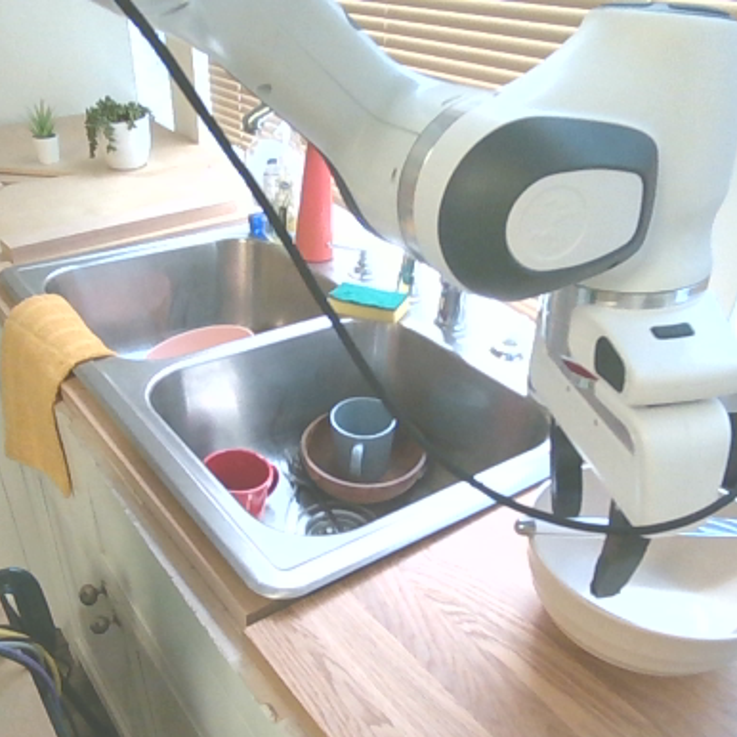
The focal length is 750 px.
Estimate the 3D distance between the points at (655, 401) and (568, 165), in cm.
13.1
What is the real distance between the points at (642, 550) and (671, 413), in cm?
12.5
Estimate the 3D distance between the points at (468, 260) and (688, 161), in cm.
11.8
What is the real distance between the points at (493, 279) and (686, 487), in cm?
15.6
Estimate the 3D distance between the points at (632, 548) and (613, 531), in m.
0.02
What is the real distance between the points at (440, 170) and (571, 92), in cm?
6.7
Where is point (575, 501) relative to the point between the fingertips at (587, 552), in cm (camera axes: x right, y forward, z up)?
0.0, 2.4, 3.6
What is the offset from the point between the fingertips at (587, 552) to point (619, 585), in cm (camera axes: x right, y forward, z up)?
0.3, -4.9, -1.6
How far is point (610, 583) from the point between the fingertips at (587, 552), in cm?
5.3
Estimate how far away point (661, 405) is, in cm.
38.9
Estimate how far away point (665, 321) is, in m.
0.40
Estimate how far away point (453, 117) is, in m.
0.36
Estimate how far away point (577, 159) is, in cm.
32.8
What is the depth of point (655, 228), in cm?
37.8
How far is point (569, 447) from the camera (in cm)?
54.6
